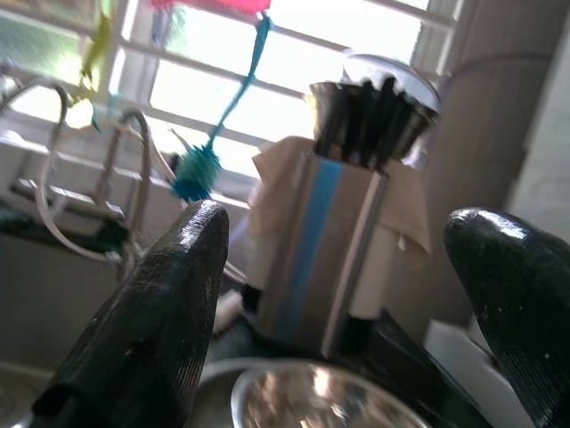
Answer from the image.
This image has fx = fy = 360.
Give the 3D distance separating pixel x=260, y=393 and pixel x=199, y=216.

232 mm

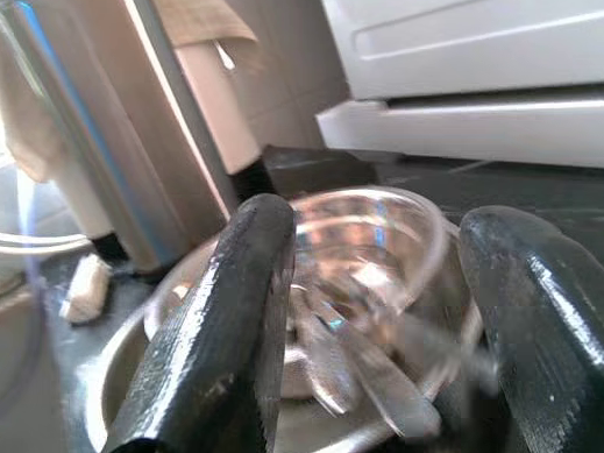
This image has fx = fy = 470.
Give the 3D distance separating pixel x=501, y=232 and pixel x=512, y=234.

3 mm

